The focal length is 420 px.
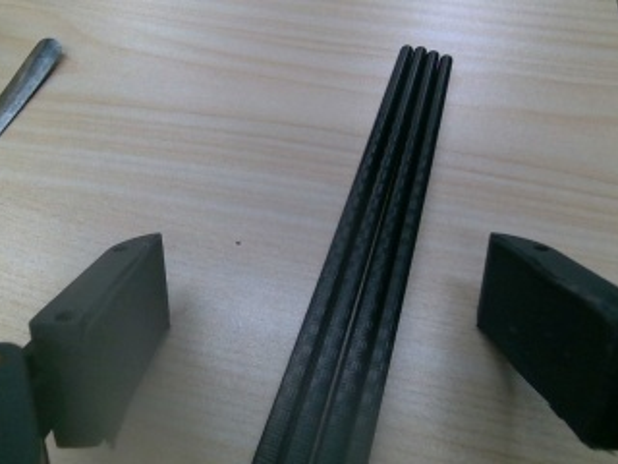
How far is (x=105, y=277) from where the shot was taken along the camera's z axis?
6.6cm

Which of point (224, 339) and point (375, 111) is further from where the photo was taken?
point (375, 111)

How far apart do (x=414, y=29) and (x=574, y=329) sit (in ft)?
0.425

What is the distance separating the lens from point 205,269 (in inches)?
4.31

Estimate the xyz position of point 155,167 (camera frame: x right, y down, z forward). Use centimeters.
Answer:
(-4.7, -2.0, 12.5)

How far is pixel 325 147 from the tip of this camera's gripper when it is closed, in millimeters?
37

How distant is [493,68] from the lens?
0.495 feet

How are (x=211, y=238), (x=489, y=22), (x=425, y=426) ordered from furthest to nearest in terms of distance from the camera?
1. (x=489, y=22)
2. (x=211, y=238)
3. (x=425, y=426)

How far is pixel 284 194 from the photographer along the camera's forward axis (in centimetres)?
12.2

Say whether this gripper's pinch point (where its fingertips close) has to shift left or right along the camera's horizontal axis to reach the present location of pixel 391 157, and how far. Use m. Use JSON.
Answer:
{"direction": "right", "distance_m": 0.022}

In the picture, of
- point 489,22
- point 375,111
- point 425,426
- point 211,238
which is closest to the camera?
point 425,426

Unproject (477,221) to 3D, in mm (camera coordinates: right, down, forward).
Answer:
(47, -3, 120)

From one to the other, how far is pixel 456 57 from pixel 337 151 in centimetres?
6.3

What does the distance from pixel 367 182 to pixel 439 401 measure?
5.9 cm

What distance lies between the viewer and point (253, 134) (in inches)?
5.20

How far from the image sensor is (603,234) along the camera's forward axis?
12.0 cm

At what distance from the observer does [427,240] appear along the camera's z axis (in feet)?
0.381

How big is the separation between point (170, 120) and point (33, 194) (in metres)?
0.046

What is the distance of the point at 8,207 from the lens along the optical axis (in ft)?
0.380

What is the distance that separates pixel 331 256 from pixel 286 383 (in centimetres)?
3.4

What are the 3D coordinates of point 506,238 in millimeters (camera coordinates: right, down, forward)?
(39, 1, 85)

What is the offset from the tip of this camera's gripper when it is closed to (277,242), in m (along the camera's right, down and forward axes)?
(-0.011, -0.003, 0.001)

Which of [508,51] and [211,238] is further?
[508,51]

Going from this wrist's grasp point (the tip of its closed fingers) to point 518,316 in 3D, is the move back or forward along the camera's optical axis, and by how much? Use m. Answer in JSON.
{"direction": "back", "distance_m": 0.032}

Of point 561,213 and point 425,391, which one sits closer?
point 425,391

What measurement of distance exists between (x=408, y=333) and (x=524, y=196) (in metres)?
0.056

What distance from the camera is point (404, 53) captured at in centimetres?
14.8
